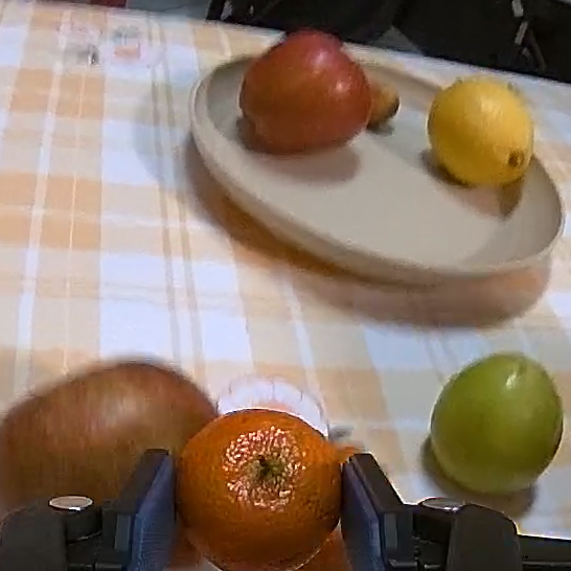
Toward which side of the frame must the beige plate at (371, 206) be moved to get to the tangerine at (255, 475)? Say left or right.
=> left
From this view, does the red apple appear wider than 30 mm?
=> yep
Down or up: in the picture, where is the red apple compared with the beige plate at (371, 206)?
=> up
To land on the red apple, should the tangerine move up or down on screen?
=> up
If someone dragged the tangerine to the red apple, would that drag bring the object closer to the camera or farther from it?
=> farther
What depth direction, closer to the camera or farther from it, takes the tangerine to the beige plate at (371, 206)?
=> farther
